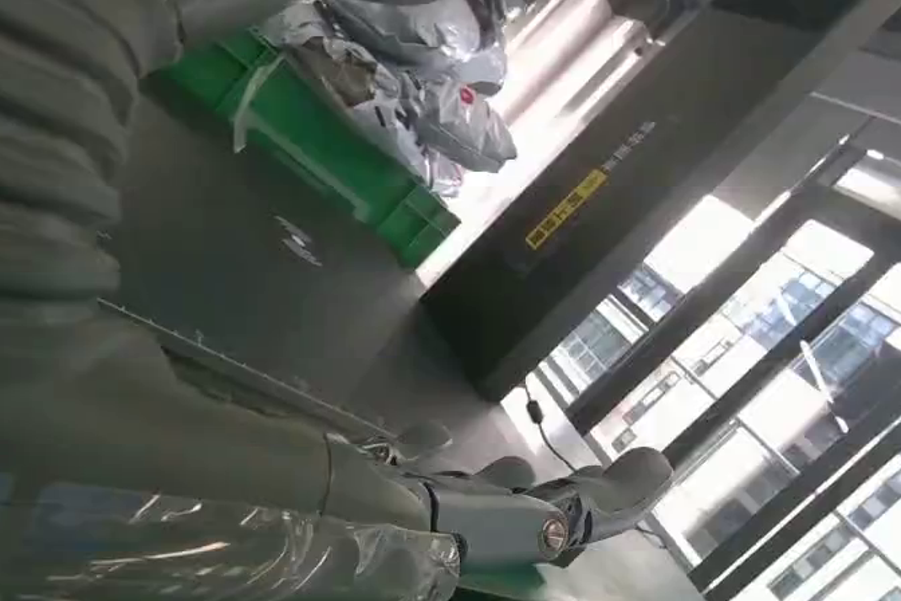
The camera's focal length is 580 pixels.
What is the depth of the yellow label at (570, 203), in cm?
50.8
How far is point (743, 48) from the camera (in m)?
0.486
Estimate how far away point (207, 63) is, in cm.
51.2
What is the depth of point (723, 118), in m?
0.464
